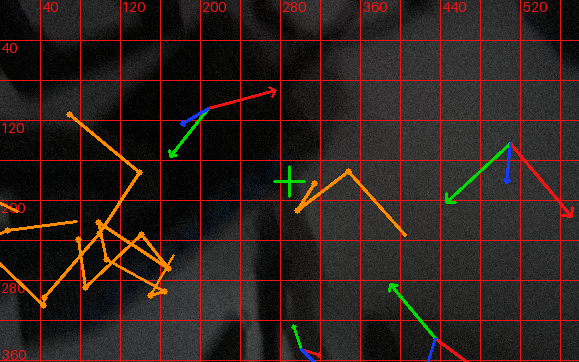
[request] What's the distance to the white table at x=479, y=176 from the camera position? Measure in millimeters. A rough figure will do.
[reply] 94
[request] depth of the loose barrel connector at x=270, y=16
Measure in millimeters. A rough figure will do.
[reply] 133
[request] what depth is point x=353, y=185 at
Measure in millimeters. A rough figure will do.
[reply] 110
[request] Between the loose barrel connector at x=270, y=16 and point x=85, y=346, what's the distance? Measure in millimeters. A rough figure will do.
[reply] 170
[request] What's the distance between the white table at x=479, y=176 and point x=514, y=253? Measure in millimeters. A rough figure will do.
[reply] 23
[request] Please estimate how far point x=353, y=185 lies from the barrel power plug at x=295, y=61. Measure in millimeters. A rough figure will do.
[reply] 47
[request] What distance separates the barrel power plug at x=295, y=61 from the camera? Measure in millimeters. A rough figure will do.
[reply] 103
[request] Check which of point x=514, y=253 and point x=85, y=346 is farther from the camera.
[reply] point x=85, y=346
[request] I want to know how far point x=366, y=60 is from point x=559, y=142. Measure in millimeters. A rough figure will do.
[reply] 68
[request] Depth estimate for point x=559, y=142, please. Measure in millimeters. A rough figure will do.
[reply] 86
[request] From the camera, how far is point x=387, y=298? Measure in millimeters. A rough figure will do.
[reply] 100
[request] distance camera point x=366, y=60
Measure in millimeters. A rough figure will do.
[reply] 116
